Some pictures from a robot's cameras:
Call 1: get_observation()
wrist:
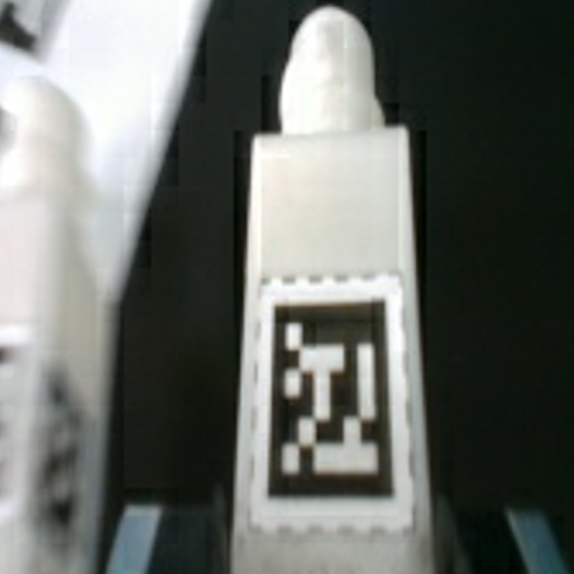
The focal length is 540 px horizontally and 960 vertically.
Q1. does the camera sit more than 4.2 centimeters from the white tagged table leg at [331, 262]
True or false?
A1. True

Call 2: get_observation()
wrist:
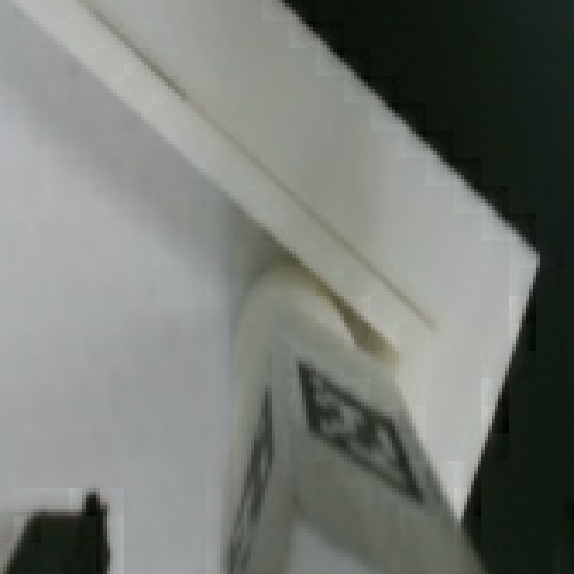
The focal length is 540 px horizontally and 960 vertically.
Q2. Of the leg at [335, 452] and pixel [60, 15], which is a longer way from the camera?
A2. Pixel [60, 15]

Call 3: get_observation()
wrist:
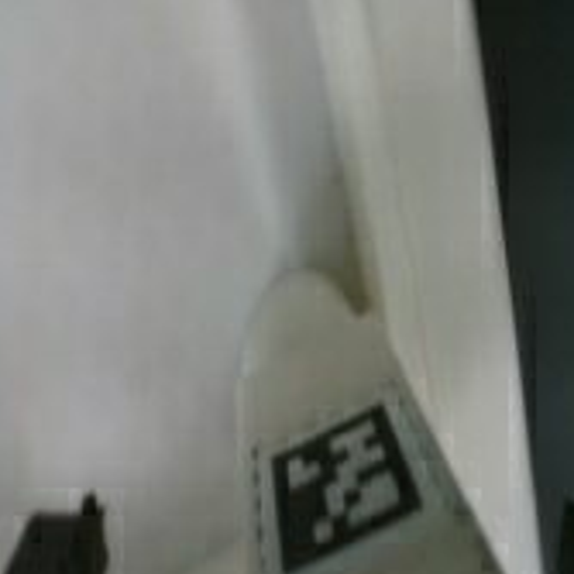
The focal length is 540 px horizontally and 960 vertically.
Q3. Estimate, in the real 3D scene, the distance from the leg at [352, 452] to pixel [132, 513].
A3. Approximately 7.9 centimeters

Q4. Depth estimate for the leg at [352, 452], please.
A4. Approximately 9.0 centimeters

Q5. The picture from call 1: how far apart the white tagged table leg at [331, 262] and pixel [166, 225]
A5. Approximately 7.8 centimeters

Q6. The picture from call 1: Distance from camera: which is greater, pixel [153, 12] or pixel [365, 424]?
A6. Pixel [153, 12]

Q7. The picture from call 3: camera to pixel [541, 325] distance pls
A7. Approximately 15.8 centimeters

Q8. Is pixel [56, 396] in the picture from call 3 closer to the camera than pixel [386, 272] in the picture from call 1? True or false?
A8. False

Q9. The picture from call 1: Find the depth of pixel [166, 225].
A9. Approximately 15.3 centimeters

